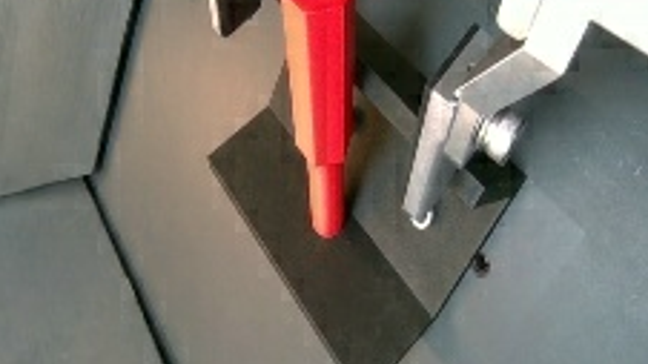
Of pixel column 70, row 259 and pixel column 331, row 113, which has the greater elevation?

Pixel column 331, row 113.

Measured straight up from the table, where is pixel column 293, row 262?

3.3 cm.

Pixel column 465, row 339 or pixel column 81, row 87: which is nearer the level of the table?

Pixel column 465, row 339.

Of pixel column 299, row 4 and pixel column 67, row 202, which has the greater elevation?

Pixel column 299, row 4.

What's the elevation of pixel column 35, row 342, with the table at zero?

6.2 cm.

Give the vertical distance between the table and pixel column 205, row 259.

0.0 cm.

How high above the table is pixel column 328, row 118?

6.0 cm.

